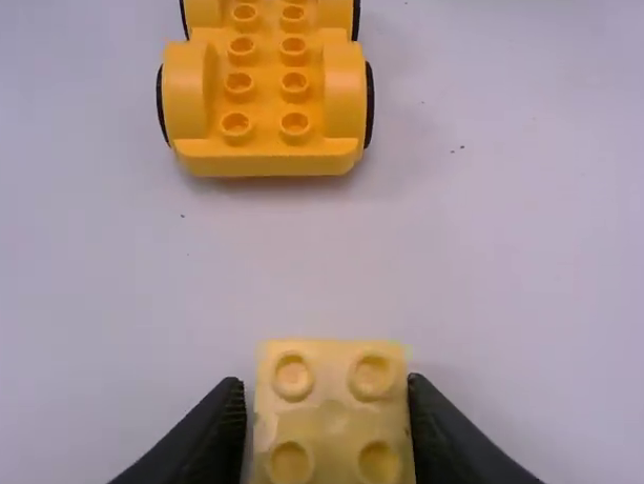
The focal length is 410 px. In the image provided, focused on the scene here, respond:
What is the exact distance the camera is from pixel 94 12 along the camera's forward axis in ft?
0.553

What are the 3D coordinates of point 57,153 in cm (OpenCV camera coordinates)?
(-8.7, -2.9, 13.4)

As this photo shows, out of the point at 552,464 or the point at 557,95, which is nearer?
the point at 552,464

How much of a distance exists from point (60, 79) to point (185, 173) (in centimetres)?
6.7

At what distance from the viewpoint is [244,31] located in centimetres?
13.3

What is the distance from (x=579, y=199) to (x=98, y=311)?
0.149m

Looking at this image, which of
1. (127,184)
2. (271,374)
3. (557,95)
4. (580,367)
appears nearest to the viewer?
(271,374)

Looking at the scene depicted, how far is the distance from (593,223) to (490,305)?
0.155 feet

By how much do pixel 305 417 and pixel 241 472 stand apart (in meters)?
0.024

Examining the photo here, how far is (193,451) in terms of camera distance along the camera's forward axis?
6.3 centimetres

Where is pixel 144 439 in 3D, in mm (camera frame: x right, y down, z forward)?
(-42, 46, 96)

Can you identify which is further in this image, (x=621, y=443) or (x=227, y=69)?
(x=227, y=69)

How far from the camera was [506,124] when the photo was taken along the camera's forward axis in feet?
0.482

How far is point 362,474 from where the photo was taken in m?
0.080

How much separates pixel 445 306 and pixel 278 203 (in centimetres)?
5.8

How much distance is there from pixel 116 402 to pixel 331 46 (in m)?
0.109

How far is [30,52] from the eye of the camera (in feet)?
0.513

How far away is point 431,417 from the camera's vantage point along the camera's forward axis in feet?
0.234

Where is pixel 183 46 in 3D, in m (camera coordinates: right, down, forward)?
(-0.039, -0.054, 0.115)

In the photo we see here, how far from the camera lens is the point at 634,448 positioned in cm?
9.8

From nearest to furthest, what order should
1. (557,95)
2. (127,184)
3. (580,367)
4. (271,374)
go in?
(271,374)
(580,367)
(127,184)
(557,95)

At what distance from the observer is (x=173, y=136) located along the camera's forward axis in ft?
0.369

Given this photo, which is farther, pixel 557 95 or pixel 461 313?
pixel 557 95
